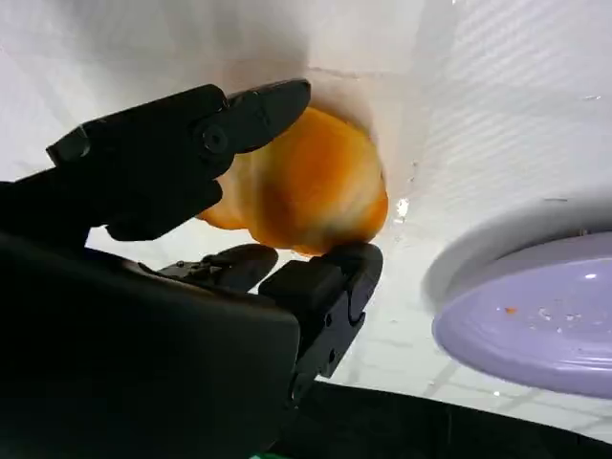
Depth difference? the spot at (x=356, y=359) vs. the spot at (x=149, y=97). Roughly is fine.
225mm.
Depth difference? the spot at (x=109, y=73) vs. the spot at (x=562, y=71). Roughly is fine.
42mm.
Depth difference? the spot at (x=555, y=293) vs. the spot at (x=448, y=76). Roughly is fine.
86mm.
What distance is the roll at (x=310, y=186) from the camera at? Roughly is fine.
141mm.
